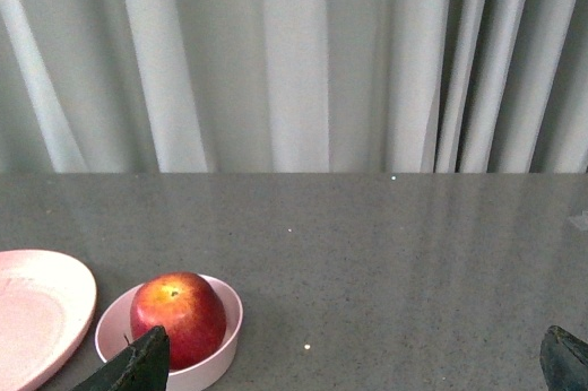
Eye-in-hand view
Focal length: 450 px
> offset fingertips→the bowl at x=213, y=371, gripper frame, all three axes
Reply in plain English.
The three-part move needed to put the fingertips on the bowl at x=213, y=371 is 9.3cm left, 20.4cm down and 18.3cm forward.
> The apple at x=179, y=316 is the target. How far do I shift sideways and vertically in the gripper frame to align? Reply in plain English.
To line the gripper up with the apple at x=179, y=316 in its own frame, it should move 11.5cm left and 15.5cm down.
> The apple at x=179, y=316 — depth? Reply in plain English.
The apple at x=179, y=316 has a depth from the camera of 34.4cm.
